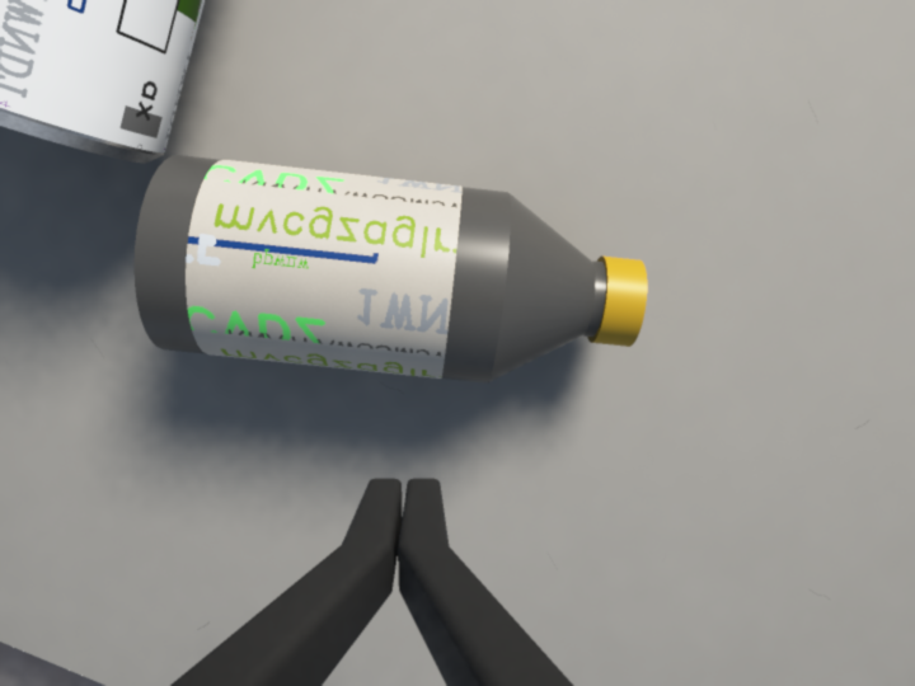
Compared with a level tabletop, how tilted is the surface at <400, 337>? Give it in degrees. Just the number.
27
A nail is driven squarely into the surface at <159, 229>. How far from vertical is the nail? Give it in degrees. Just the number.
19
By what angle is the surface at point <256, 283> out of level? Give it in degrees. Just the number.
6
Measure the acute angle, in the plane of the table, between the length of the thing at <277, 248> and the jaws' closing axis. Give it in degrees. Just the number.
6
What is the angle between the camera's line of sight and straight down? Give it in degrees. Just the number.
12
